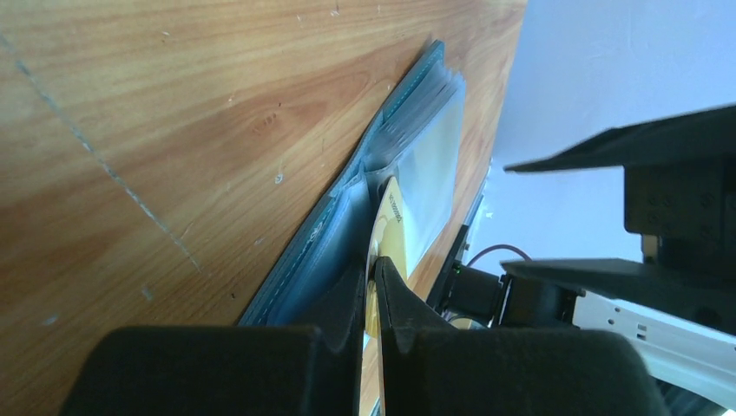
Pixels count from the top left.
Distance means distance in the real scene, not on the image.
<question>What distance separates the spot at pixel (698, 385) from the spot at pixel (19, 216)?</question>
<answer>About 50.6 cm.</answer>
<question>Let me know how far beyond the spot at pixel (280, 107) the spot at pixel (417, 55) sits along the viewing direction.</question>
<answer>About 7.5 cm.</answer>
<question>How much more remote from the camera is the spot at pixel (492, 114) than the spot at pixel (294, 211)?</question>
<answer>About 39.1 cm.</answer>
